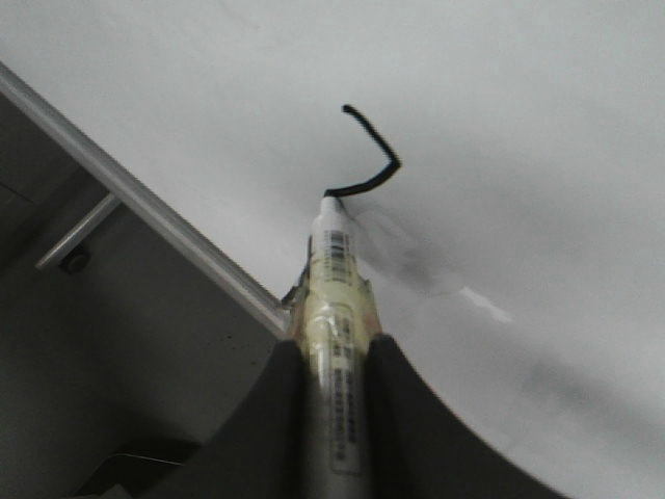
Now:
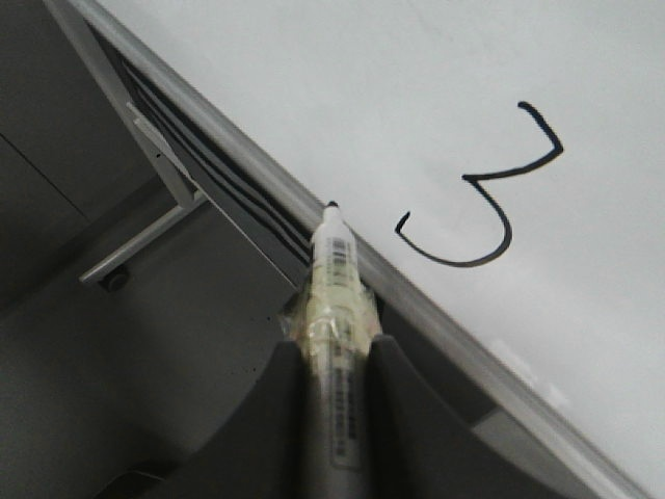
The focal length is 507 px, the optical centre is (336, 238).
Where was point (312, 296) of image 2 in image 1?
moved
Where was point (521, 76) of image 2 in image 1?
[338, 72]
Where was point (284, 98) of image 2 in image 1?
[110, 98]
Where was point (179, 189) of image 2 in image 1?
hidden
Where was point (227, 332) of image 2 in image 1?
[197, 302]
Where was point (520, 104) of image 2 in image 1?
[344, 108]
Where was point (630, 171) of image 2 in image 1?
[476, 193]
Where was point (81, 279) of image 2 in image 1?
[38, 265]
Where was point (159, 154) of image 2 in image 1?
hidden
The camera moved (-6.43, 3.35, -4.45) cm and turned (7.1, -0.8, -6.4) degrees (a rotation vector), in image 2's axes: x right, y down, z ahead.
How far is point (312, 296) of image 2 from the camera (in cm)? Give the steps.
Same point in image 1: it moved, so can't triangulate
Depth by eye ≈ 13.1 cm
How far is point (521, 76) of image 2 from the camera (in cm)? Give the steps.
Same point in image 1: (338, 72)
Lens distortion: small
With the camera's turn undone = (338, 72) rotated by (-7.1, 0.8, 6.4) degrees = (359, 141)
Disparity in x = 359 − 521 = -162 px
Pixels from centre = 359 − 336 = 23 px
Depth = (focal length × move right − pixels from centre × move ahead) ÷ disparity = (507 × (-6.43) − 23 × (-4.45)) ÷ (-162) = (-3260.01 − (-102.35)) ÷ (-162) = -3157.66 ÷ (-162) = 19.5 cm
